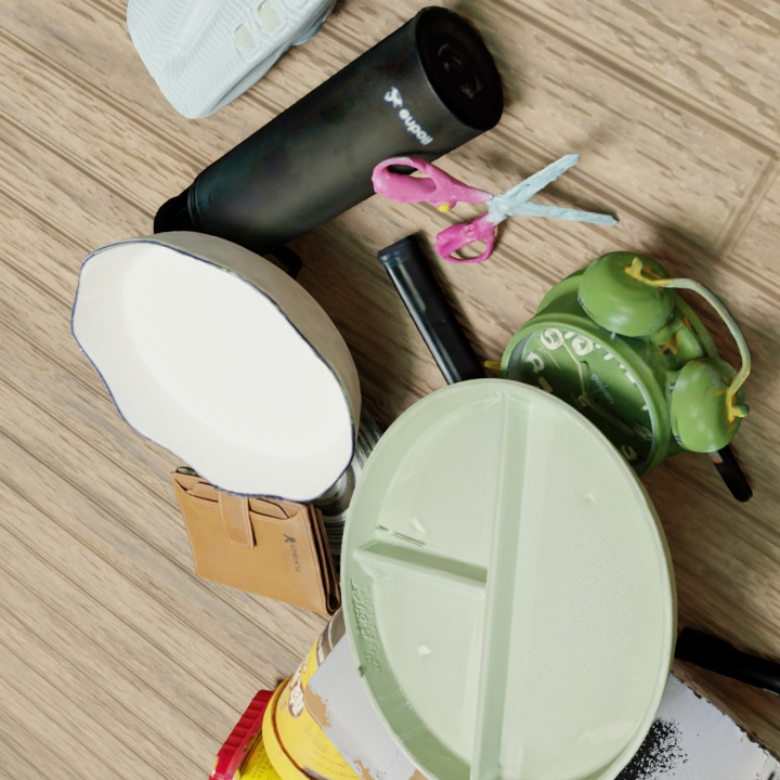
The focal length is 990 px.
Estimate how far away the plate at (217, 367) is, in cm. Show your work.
Opposite edges: (81, 263), (352, 455)
Real span ≈ 21.3 cm
Span in pixels = sqrt((352 - 81)^2 + (455 - 263)^2) = 332 px
Distance from the camera = focal length * real span / span in pixels = 990 * 21.3 / 332 = 63.5 cm
